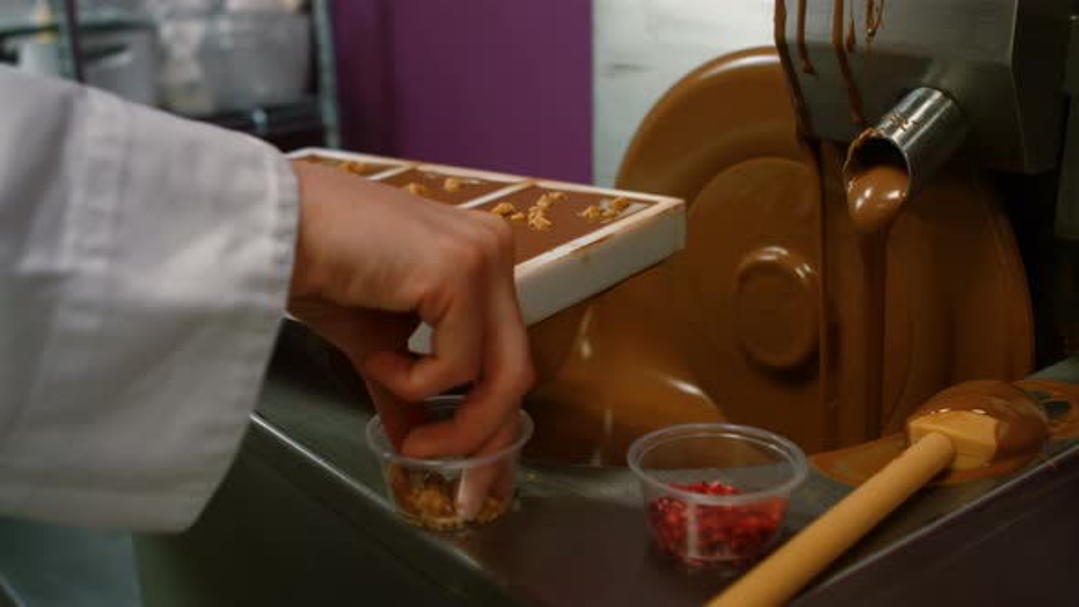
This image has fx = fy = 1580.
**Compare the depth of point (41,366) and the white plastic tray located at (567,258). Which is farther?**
white plastic tray located at (567,258)

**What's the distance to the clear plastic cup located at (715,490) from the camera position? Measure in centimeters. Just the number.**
69.0

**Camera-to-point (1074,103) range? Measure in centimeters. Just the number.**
77.3

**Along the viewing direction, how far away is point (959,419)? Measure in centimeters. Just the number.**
73.2

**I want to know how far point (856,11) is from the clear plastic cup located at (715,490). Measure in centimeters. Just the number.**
26.4

